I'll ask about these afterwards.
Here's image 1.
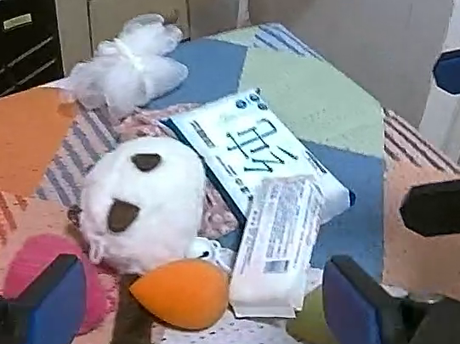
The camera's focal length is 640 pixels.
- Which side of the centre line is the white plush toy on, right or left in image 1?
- left
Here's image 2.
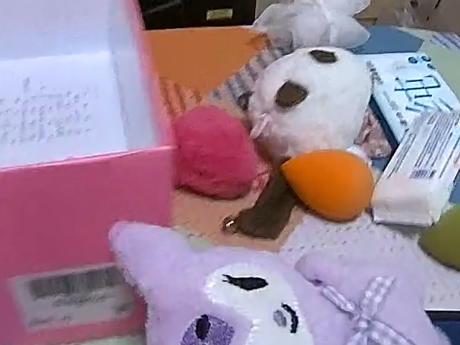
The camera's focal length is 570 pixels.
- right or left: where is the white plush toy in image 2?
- right
